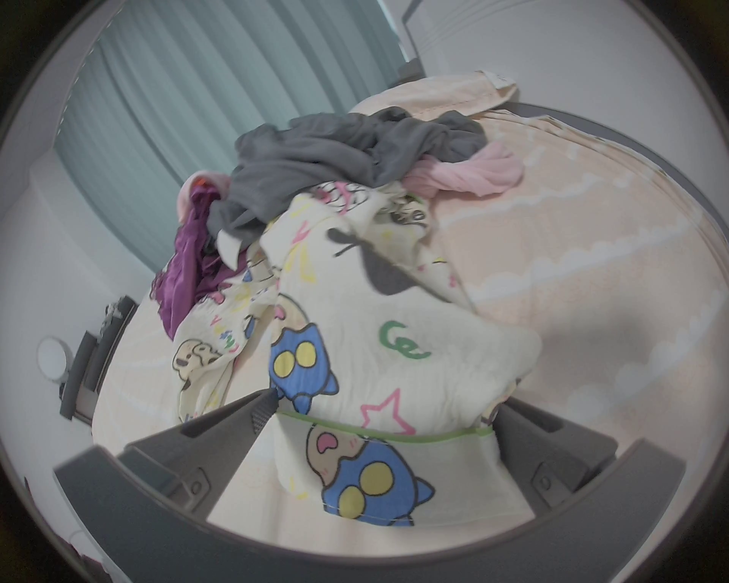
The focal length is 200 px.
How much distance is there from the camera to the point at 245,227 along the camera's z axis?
0.442 feet

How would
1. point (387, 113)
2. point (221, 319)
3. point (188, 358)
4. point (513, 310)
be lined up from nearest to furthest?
point (513, 310), point (188, 358), point (221, 319), point (387, 113)

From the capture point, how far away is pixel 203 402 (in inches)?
4.26

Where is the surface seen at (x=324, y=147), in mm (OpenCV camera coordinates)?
(-27, -101, 118)

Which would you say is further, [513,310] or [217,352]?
[217,352]

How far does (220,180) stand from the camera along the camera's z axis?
0.14 m

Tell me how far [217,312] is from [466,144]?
295 mm

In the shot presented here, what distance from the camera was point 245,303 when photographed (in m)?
0.14

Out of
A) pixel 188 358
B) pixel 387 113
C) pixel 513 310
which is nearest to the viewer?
pixel 513 310

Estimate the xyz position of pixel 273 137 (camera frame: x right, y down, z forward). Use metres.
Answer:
(-0.073, -0.126, 0.126)

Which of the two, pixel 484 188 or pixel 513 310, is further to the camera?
pixel 484 188

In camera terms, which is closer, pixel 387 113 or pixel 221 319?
pixel 221 319

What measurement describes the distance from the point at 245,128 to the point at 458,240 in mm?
1454

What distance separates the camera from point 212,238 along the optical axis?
0.442 feet

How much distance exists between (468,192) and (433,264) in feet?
0.33

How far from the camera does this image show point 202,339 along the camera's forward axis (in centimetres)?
12.8

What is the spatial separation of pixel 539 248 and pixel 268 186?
0.610 ft

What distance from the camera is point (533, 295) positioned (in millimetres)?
86

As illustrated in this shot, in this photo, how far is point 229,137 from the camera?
0.89 metres

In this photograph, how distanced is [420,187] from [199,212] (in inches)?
7.82

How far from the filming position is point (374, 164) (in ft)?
0.49

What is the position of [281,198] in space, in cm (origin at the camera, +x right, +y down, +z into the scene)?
(-5.4, -6.2, 11.6)

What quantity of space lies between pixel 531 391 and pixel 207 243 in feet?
0.76
